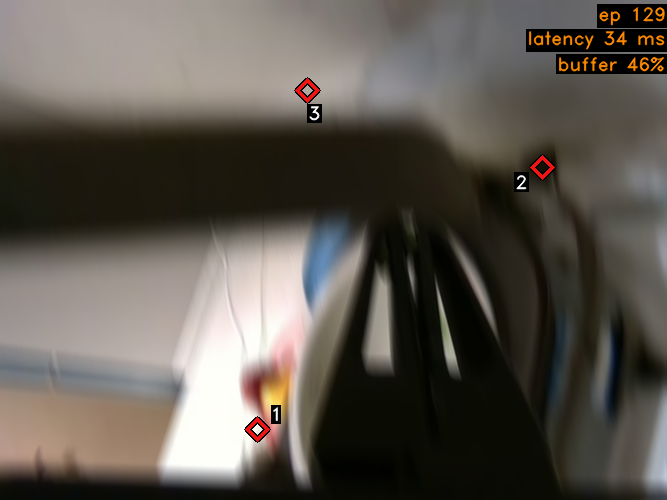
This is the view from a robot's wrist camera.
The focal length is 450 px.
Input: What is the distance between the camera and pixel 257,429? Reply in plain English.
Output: Pixel 257,429 sits about 0.809 meters away.
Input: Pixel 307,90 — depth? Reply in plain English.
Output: The depth is 0.512 meters.
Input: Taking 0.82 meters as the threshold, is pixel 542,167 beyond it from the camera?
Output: nope
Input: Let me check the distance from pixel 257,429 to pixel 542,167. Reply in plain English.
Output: Approximately 0.649 meters.
